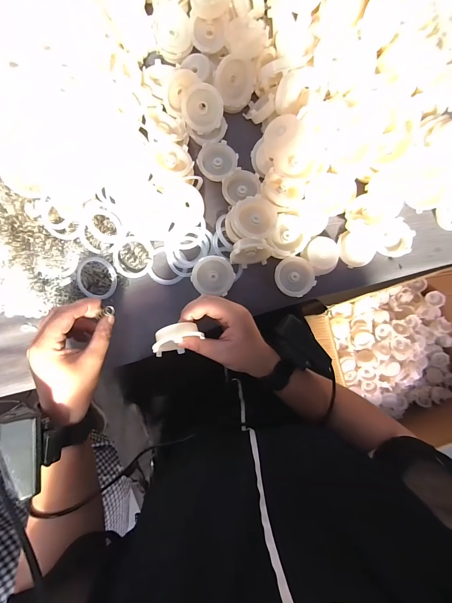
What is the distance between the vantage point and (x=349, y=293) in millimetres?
774

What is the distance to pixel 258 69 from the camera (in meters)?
0.361

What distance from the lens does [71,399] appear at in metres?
0.260

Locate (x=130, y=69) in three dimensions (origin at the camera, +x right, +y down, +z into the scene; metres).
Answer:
(-0.121, -0.294, 0.341)

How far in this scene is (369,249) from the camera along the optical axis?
379 mm

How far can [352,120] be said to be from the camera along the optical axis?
0.359 metres

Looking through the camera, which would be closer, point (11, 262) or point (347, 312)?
point (11, 262)

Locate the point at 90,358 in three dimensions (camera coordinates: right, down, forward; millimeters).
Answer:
(-137, 57, 272)

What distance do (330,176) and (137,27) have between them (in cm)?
31.9

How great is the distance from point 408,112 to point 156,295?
42.5 cm

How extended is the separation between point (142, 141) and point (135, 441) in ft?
1.543

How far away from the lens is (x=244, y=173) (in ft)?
1.219

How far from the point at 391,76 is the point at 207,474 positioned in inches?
21.59

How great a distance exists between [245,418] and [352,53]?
50.9cm

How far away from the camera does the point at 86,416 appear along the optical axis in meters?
0.279

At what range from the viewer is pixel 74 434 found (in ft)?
0.879

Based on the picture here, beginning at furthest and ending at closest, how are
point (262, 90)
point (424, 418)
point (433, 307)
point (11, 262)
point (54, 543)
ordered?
1. point (424, 418)
2. point (433, 307)
3. point (262, 90)
4. point (11, 262)
5. point (54, 543)

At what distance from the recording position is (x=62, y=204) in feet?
1.118

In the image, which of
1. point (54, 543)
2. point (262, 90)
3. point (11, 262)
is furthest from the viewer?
point (262, 90)

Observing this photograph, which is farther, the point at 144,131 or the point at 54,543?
the point at 144,131

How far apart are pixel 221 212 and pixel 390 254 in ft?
0.837

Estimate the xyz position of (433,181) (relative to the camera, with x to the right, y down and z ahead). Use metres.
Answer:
(0.284, -0.164, 0.368)
